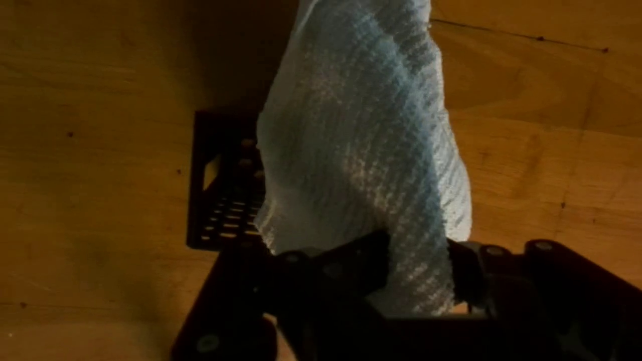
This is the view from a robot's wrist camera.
Is the camera closer to the cloth @ column 361, row 126 than to point column 503, row 197? (yes/no)
Yes.
Find the distance between point column 539, row 213 and the camera. Roughly is fine.
About 15in.
Quick one: depth of point column 79, row 118? Roughly is fine.
About 12in.
Identify whichever of point column 310, row 195 and point column 459, row 147 lies farther from the camera.
Point column 459, row 147.
